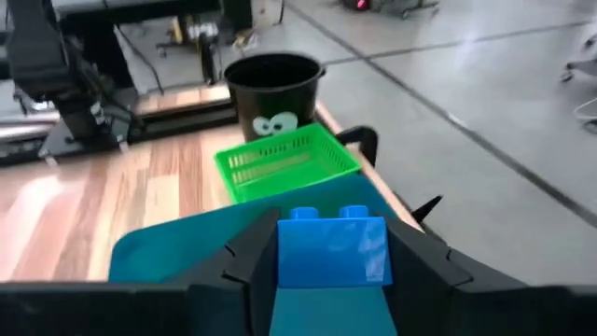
> I need the actual distance from the spot at pixel column 353, row 73 to the blue brick at pixel column 331, row 251, not the on-screen one.
roughly 290.8 centimetres
> What's the depth of the spot at pixel column 378, row 18 in this frame?
421.8 centimetres from the camera.
> Which is farther from the spot the photo was taken from, the spot at pixel column 353, row 73 or the blue brick at pixel column 331, row 251?
the spot at pixel column 353, row 73
> For this image, determine the depth of the spot at pixel column 37, row 121.
Maybe 57.2 centimetres.
> How far off is the spot at pixel column 75, row 264 from whoever took this picture?
33.2 centimetres, roughly.
> Need to know if the spot at pixel column 346, row 266 is further from the camera than the spot at pixel column 526, row 228. True or false?
false
> I'm checking: the spot at pixel column 445, row 37 further than 270 centimetres from the camera? True or false?
true
